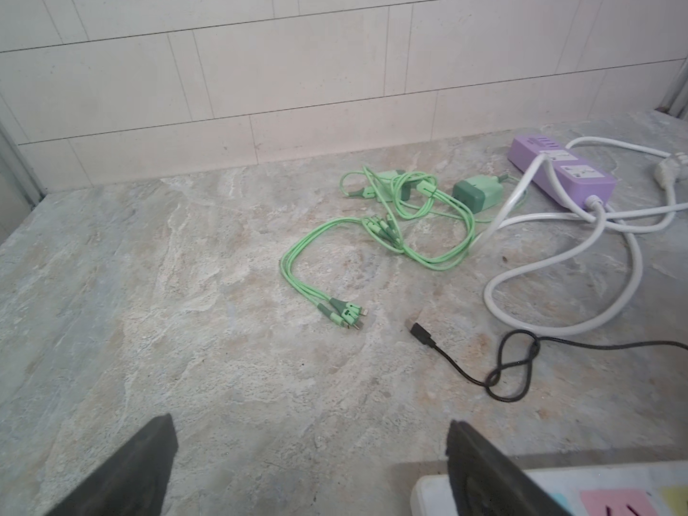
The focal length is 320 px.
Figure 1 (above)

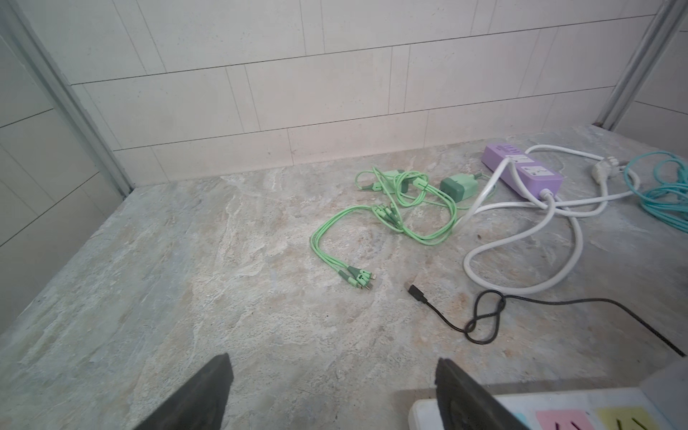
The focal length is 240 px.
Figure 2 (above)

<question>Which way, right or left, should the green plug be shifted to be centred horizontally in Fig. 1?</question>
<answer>left</answer>
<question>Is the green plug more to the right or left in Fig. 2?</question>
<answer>right</answer>
